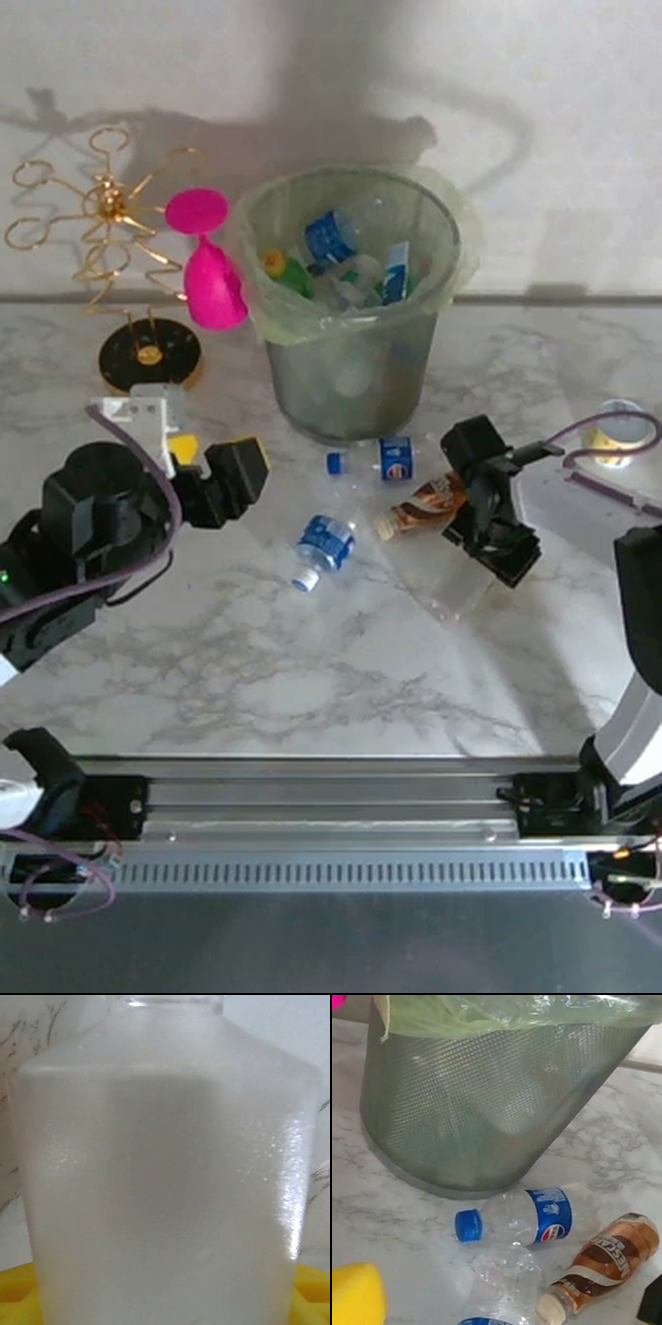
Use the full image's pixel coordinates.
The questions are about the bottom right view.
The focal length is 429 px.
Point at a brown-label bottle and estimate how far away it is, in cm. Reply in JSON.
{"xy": [604, 1259], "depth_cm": 43.2}
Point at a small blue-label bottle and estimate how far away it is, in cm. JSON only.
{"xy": [527, 1217], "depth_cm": 42.5}
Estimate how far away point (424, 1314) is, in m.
0.374
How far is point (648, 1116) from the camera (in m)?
0.731
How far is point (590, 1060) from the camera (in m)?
0.324
